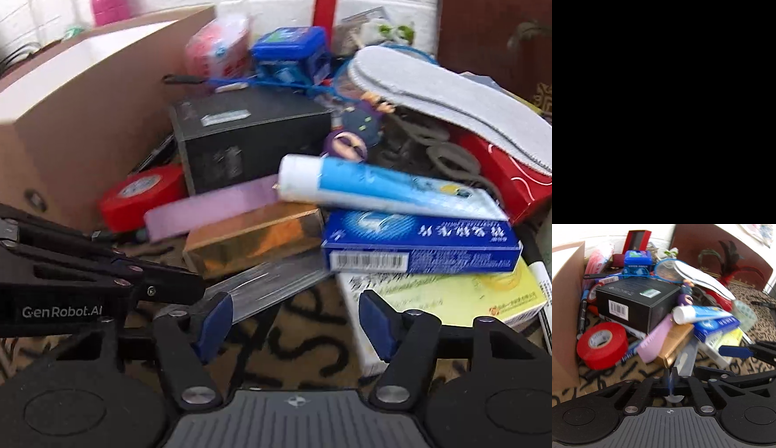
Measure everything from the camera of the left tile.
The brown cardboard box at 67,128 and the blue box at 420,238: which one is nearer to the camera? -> Of the brown cardboard box at 67,128 and the blue box at 420,238, the one in front from the camera's view is the blue box.
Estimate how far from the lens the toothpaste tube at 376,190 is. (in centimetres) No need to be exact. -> The camera sees the toothpaste tube at 376,190 at a depth of 17 centimetres.
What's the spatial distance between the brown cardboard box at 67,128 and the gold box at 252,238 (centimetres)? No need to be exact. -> The estimated distance from the gold box at 252,238 to the brown cardboard box at 67,128 is 16 centimetres.
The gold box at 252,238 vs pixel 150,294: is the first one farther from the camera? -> yes
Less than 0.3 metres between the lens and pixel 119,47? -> no
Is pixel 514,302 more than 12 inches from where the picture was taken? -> no
